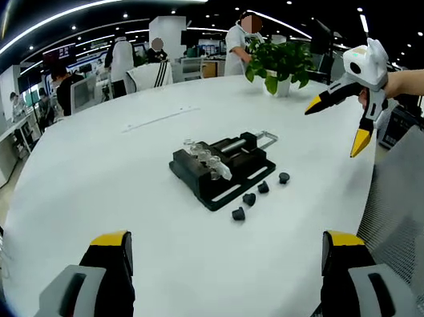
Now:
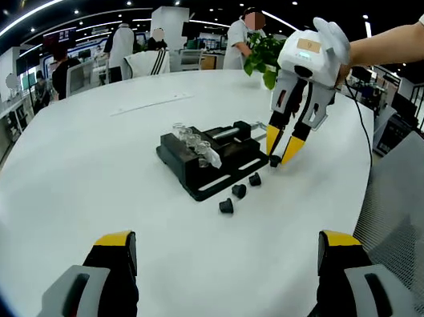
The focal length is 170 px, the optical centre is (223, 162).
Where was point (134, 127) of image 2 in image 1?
[144, 143]
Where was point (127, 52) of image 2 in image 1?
[129, 65]
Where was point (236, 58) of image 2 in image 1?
[236, 64]
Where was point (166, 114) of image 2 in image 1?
[174, 128]
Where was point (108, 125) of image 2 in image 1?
[118, 141]
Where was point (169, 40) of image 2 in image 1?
[168, 49]
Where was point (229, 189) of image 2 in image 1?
[240, 198]
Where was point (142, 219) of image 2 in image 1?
[161, 231]
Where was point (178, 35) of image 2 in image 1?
[177, 44]
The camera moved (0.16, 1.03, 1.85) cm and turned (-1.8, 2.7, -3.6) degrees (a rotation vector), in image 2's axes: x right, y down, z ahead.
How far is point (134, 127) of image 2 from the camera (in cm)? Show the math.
Match in image 1: (144, 143)
Lens distortion: too large to triangulate
Depth ≈ 35.7 cm
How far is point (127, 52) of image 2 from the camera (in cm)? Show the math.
Match in image 1: (129, 65)
Lens distortion: too large to triangulate
Depth ≈ 147.2 cm
